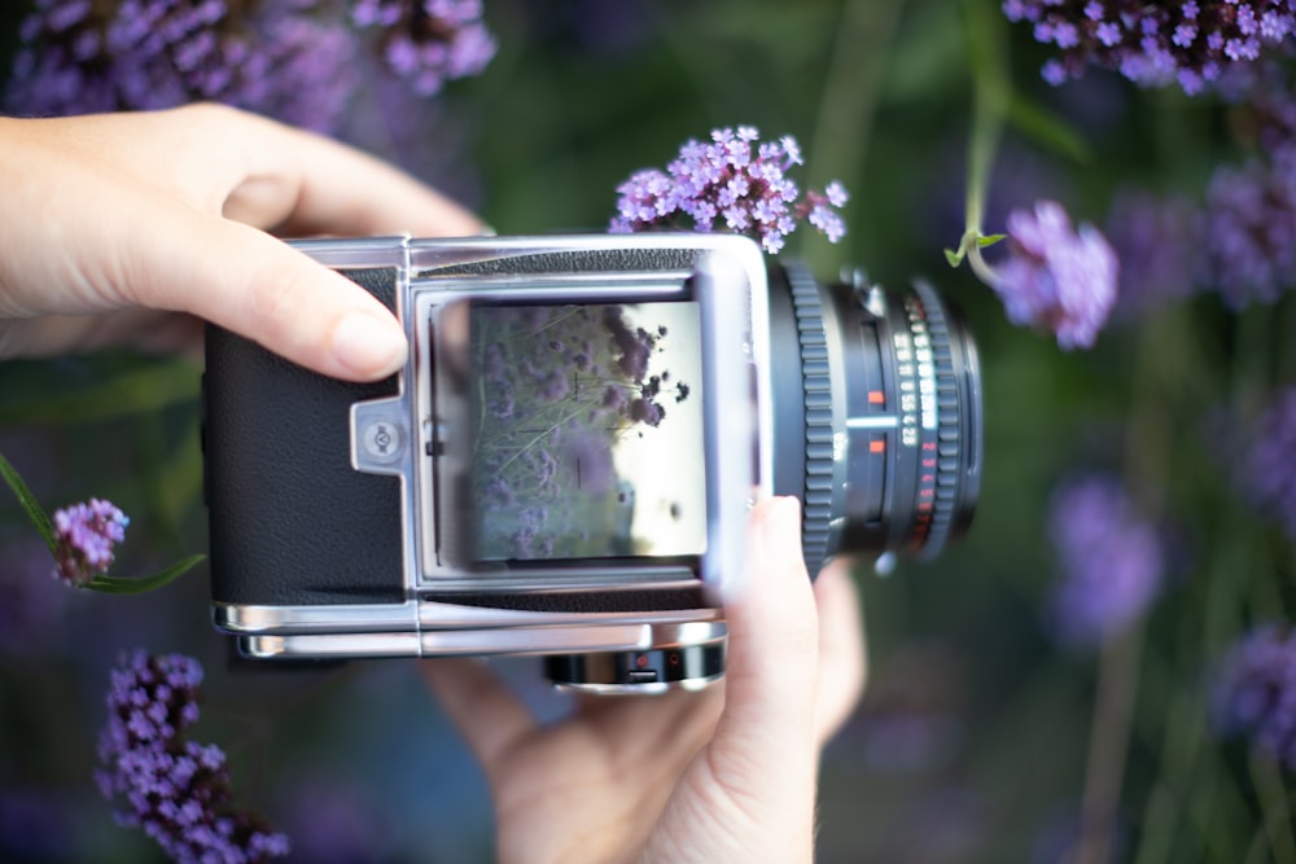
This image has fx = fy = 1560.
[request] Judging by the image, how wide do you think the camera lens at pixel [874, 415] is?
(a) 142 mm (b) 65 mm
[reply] b
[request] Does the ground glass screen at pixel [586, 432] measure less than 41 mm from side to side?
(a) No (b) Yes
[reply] a
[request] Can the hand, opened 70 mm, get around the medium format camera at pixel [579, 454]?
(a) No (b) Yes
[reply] a
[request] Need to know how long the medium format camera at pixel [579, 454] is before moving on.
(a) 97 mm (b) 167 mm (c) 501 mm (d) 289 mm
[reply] b
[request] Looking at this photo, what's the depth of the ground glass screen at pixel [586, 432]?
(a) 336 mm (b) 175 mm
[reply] a
